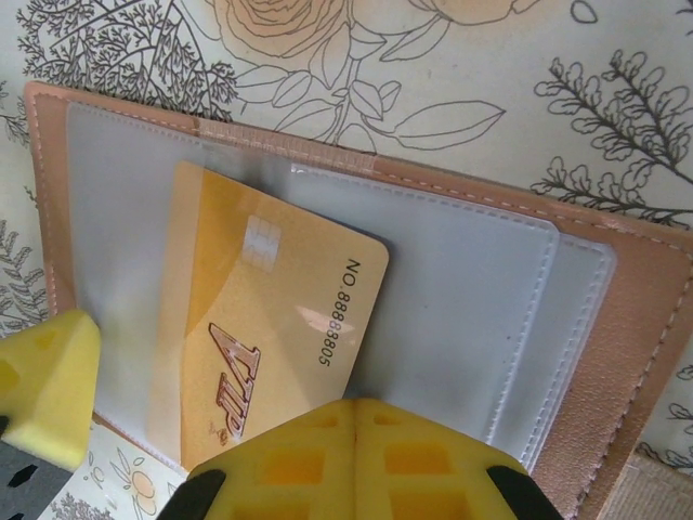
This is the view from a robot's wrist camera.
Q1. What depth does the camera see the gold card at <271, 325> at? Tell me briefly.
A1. 0.102 m, roughly.

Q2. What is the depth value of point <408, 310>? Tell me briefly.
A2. It's 0.090 m away.

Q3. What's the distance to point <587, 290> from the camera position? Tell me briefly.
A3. It's roughly 0.076 m from the lens.

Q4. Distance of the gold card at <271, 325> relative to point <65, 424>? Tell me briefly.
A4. It's about 0.059 m.

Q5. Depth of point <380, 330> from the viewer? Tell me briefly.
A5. 0.094 m.

